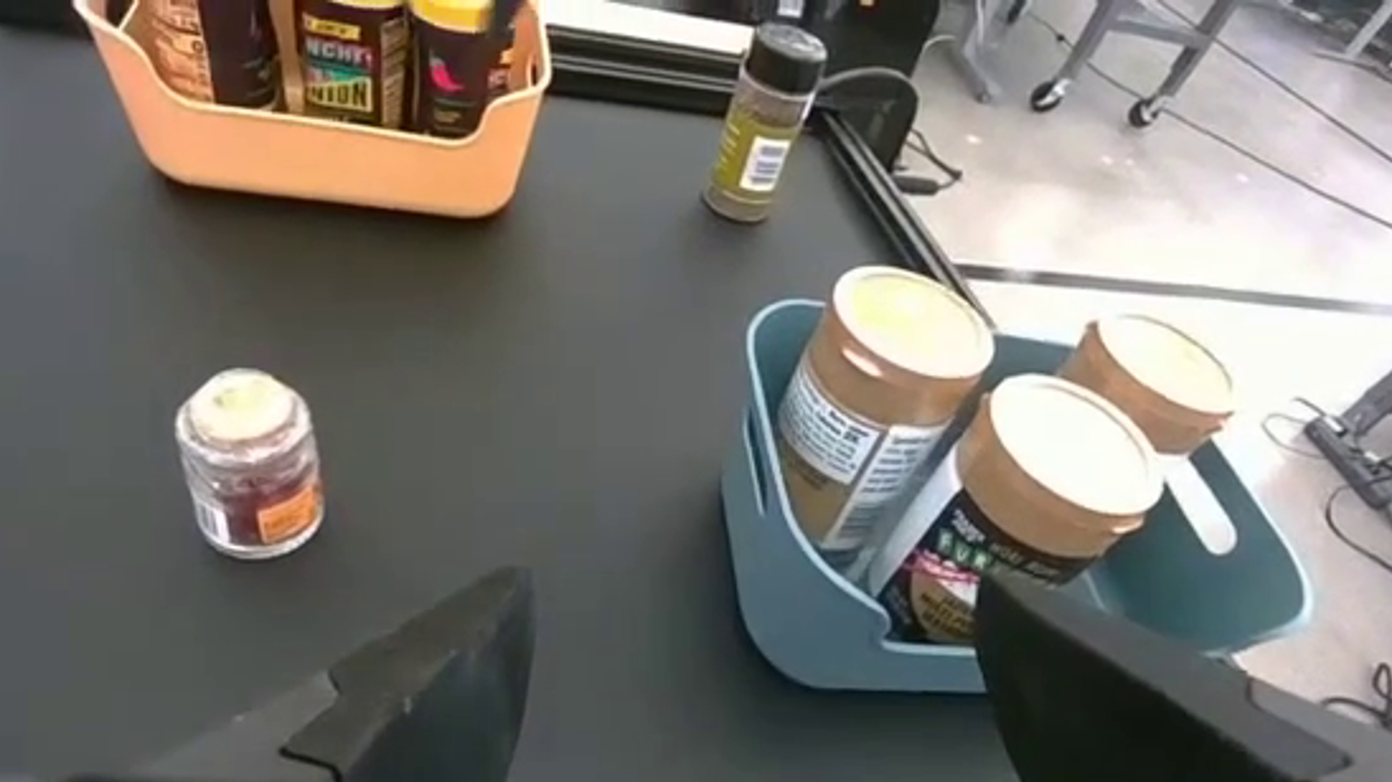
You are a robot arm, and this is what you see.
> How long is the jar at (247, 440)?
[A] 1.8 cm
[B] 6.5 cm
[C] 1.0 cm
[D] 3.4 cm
B
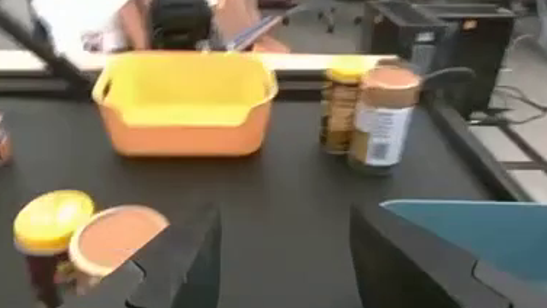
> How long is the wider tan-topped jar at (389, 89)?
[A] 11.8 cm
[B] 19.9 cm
A
